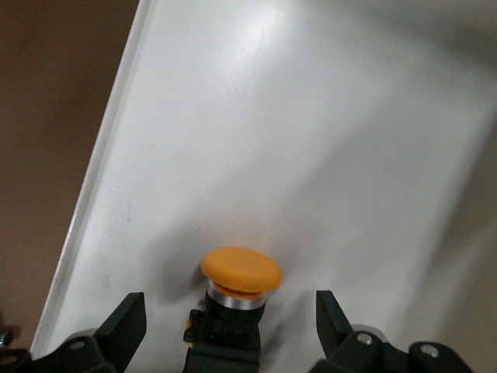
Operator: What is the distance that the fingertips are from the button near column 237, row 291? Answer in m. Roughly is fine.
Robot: 0.03
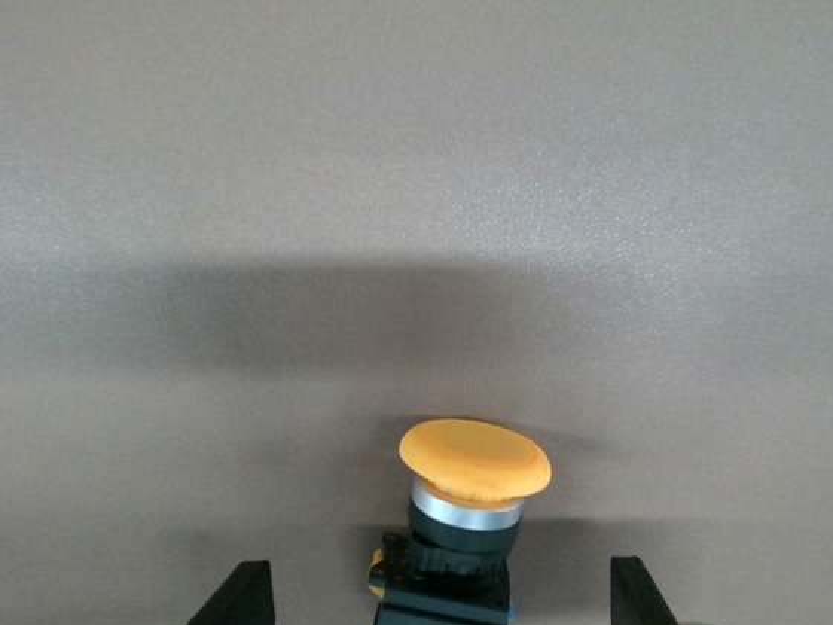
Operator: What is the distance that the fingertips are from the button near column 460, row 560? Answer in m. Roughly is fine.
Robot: 0.02
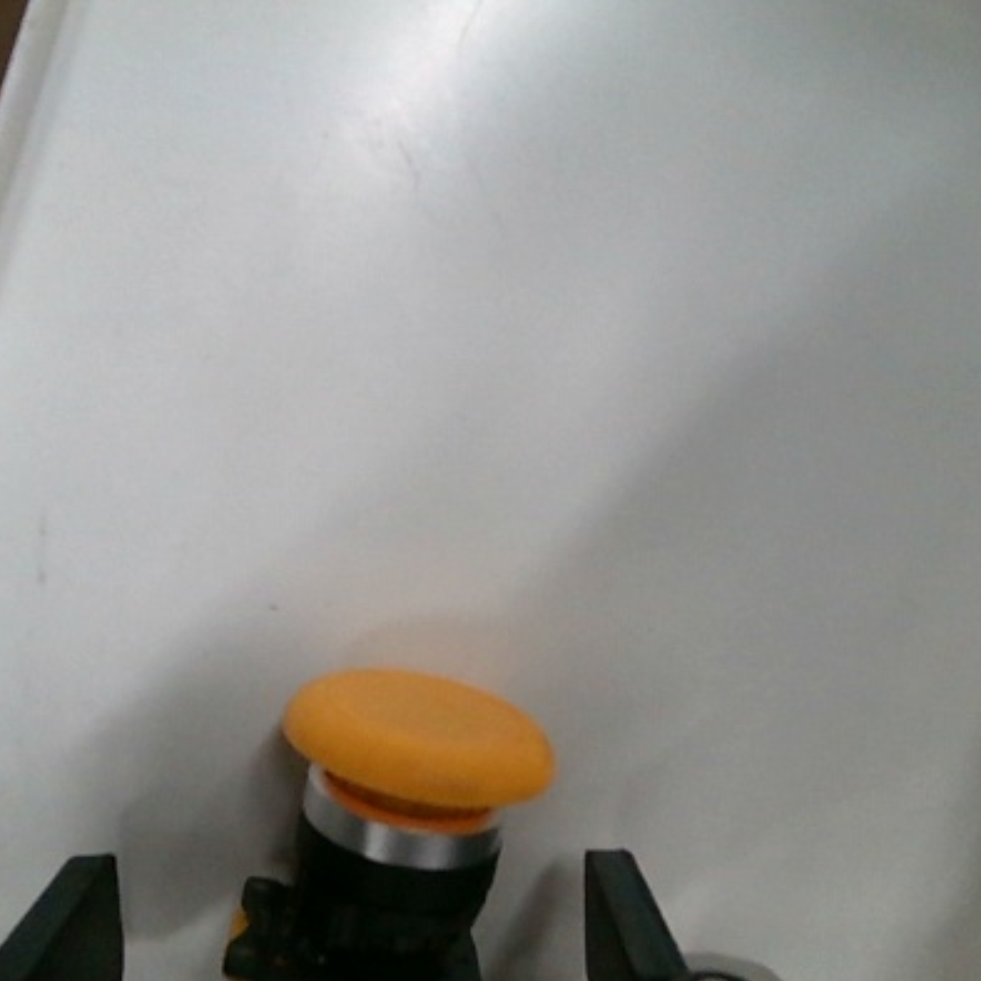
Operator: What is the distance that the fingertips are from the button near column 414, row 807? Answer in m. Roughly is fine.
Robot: 0.04
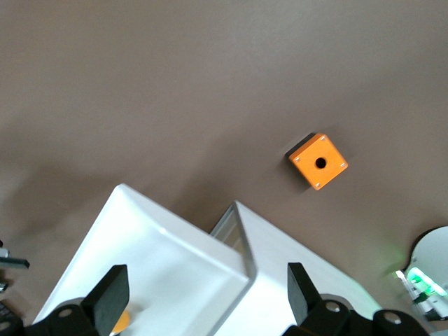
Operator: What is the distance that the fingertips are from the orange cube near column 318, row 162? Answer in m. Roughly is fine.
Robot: 0.39
